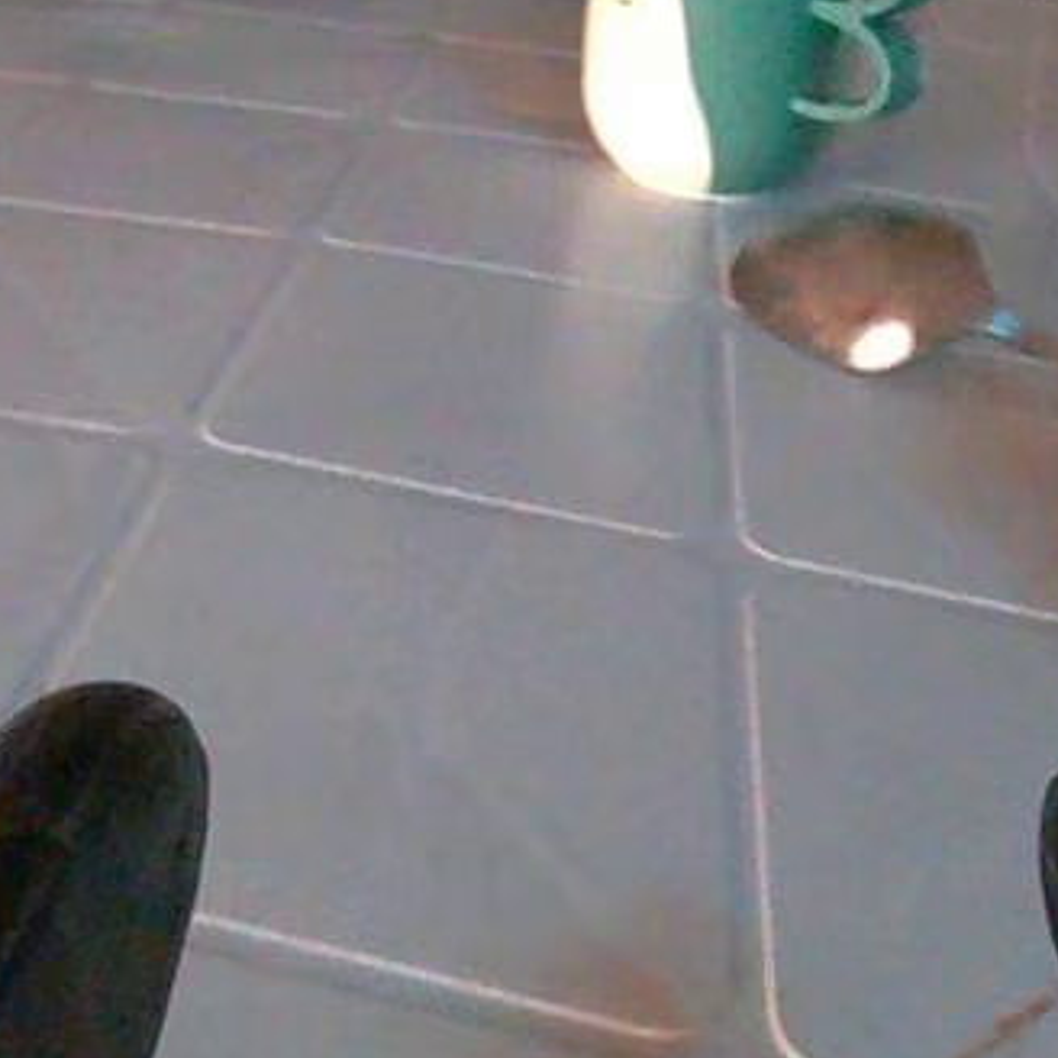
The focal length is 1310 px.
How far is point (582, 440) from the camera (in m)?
0.262
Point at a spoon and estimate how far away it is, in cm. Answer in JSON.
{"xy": [869, 285], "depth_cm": 30.0}
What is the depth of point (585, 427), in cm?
26.6
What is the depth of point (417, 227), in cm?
34.5
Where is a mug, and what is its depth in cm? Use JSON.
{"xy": [727, 33], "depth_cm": 33.6}
